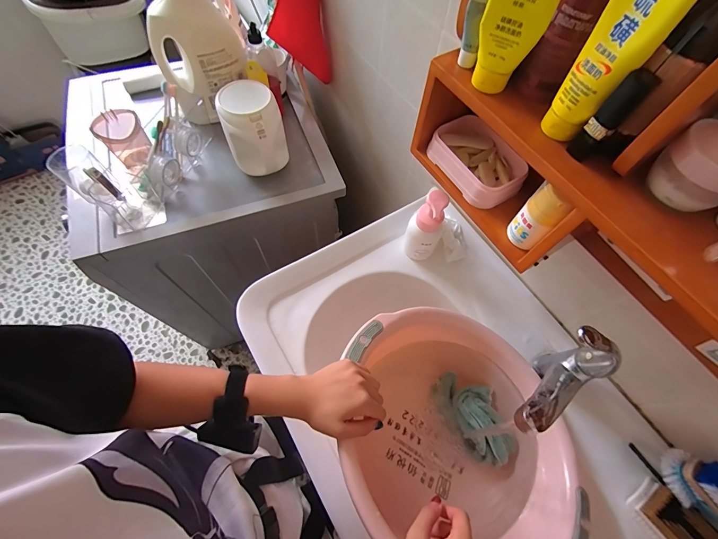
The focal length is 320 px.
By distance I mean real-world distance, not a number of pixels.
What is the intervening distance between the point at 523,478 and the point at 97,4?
6.339ft

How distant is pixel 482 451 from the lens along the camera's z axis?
516mm

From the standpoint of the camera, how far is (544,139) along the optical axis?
32.8 cm

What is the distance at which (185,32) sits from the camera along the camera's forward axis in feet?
2.249

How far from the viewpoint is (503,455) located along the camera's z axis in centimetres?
51.3

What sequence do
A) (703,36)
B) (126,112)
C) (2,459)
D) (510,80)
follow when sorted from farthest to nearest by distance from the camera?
(126,112) → (510,80) → (703,36) → (2,459)

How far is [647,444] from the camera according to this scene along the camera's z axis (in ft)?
1.603

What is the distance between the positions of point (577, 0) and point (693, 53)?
105 millimetres

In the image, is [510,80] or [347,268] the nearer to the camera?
[510,80]

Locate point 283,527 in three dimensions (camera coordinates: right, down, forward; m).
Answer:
(-0.090, 0.307, 0.386)

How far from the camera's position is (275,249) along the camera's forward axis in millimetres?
878

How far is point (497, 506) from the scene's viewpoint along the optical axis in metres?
0.506

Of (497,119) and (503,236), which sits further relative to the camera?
(503,236)

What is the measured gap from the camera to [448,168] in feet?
1.506

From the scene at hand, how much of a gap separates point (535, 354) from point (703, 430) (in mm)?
211

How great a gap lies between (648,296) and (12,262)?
7.208 feet

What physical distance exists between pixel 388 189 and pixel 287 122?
32.0 cm

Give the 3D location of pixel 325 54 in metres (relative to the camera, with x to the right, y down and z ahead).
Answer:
(-0.085, -0.544, 0.818)

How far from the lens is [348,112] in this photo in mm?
895

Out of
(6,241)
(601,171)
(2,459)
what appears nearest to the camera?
(2,459)

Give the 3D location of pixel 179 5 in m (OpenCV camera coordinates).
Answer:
(-0.357, -0.526, 0.643)

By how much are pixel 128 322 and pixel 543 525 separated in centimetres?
157.9

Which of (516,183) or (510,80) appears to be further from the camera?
(516,183)
